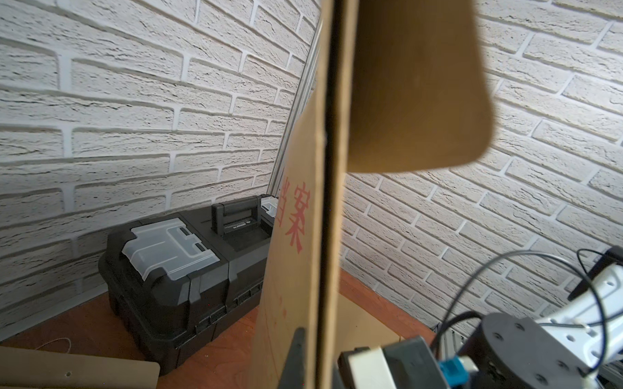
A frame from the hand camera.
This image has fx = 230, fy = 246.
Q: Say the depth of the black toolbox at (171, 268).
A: The depth is 34.2cm.
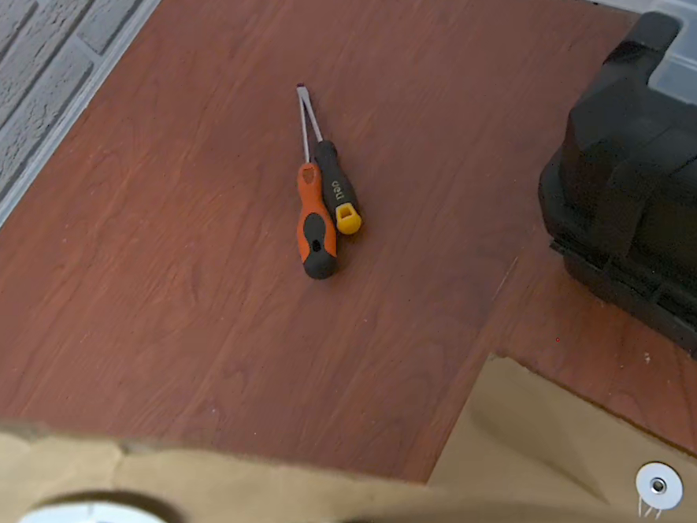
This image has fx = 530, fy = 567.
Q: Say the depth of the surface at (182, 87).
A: The depth is 56.6cm.
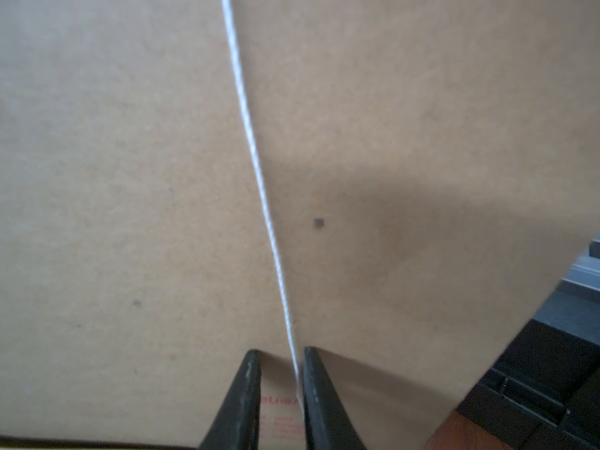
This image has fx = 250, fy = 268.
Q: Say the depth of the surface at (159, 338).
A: The depth is 8.7cm.
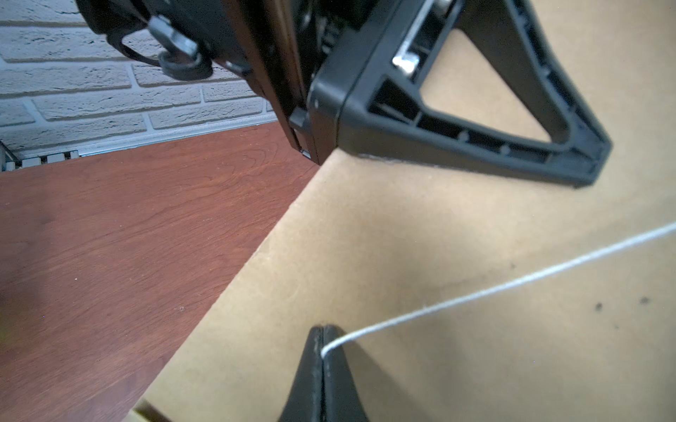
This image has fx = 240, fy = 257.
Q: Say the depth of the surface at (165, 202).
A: The depth is 37.2cm.
